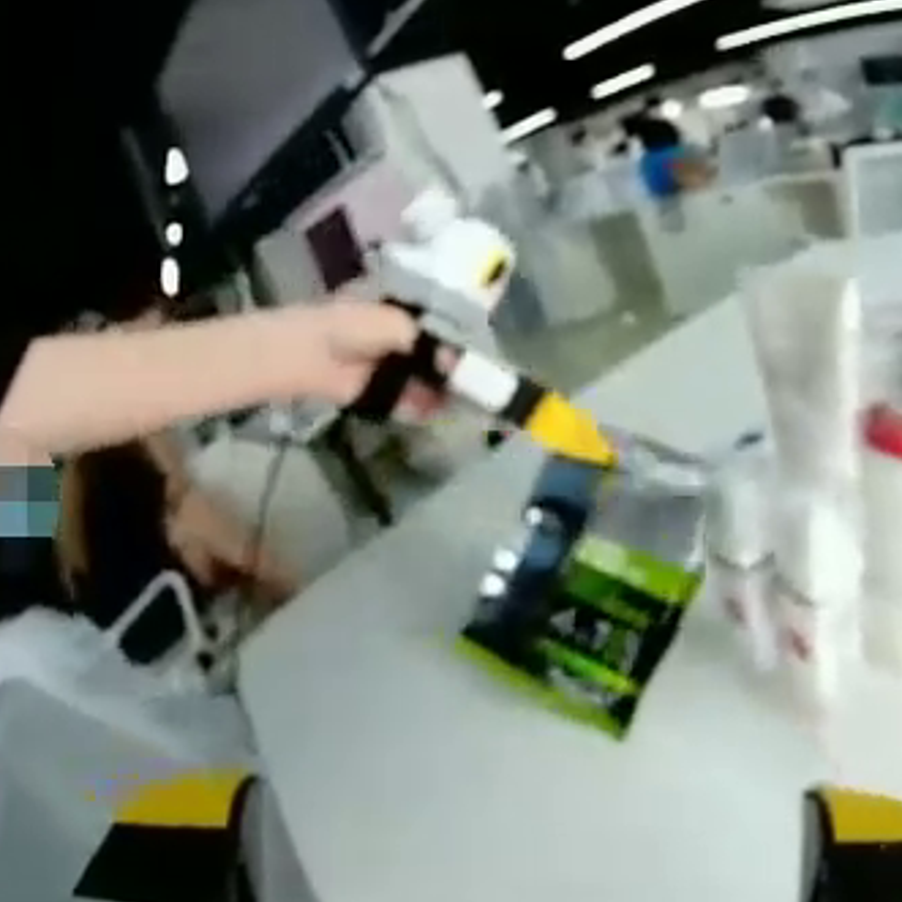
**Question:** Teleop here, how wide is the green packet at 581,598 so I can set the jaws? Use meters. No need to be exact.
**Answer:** about 0.11 m

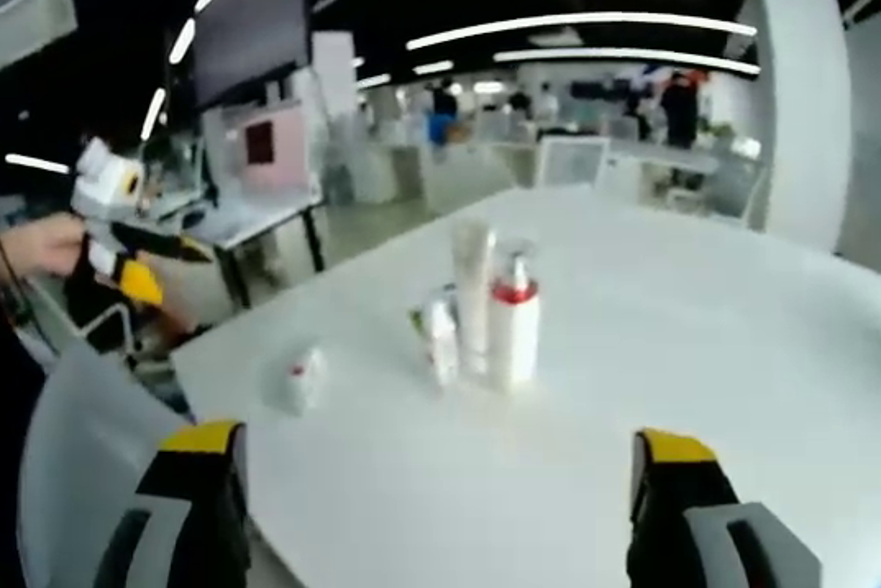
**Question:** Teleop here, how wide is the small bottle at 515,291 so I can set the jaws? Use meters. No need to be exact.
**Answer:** about 0.05 m

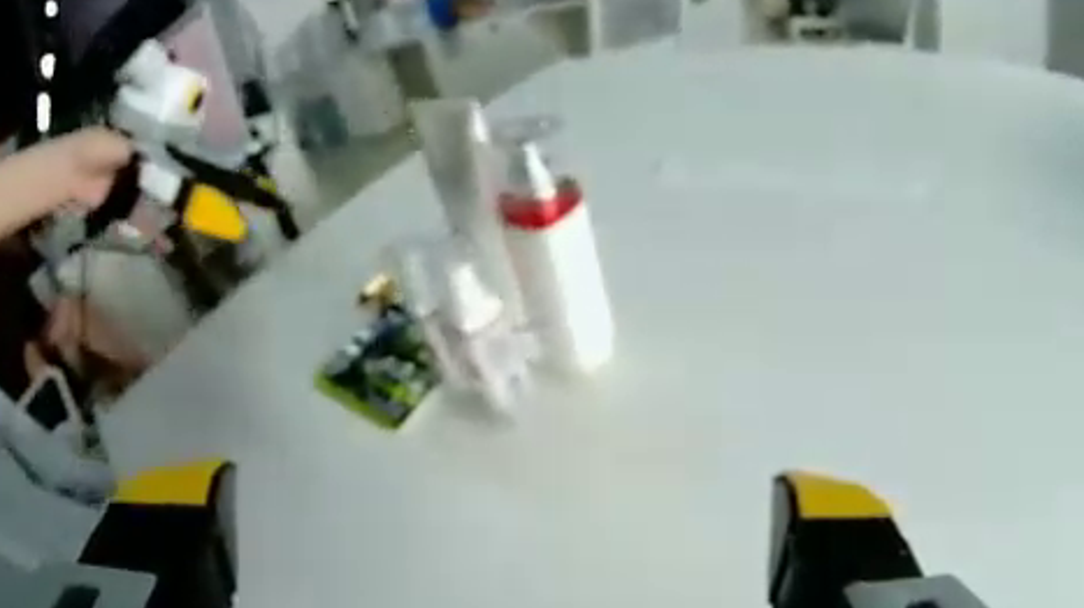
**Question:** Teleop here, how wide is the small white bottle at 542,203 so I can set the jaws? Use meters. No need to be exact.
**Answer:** about 0.05 m

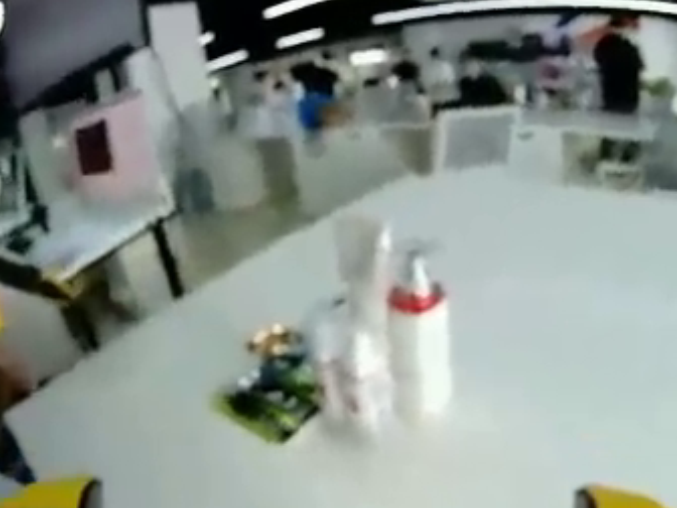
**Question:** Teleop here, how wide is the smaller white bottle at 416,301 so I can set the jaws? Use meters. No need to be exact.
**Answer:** about 0.05 m

